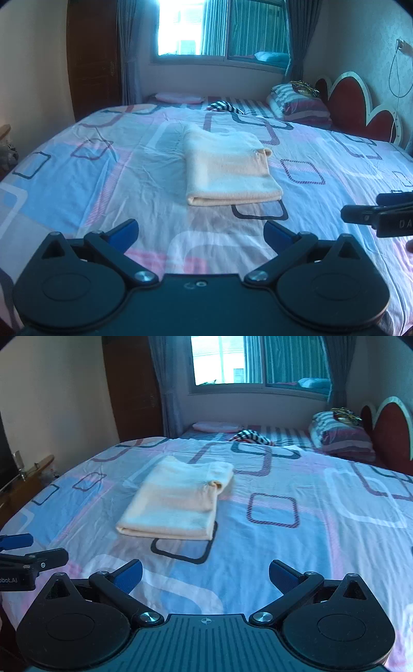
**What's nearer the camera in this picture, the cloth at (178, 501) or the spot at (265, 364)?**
The cloth at (178, 501).

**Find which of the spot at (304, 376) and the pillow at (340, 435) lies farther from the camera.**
The spot at (304, 376).

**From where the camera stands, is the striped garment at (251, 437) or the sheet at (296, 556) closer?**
The sheet.

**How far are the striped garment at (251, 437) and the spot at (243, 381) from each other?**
Roughly 1341 mm.

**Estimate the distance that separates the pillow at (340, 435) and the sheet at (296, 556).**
Roughly 1410 mm.

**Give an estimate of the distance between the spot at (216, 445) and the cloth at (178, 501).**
Roughly 411 mm.

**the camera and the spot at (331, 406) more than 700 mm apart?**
Yep.

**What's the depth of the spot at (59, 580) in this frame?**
Roughly 68 mm.

